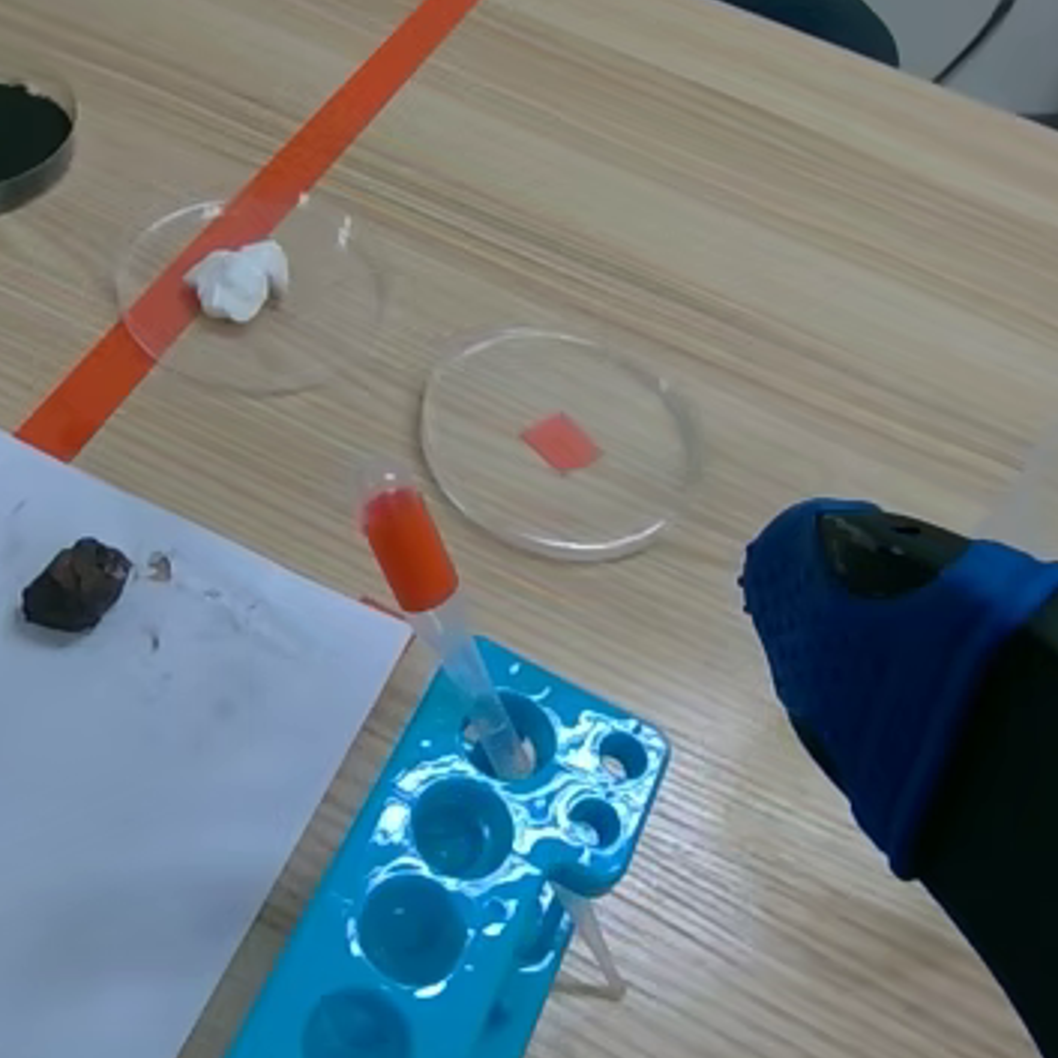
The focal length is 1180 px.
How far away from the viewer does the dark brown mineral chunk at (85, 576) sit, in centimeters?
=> It's roughly 30.5 centimeters from the lens.
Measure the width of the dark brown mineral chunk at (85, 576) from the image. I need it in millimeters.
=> Something like 19 millimeters.
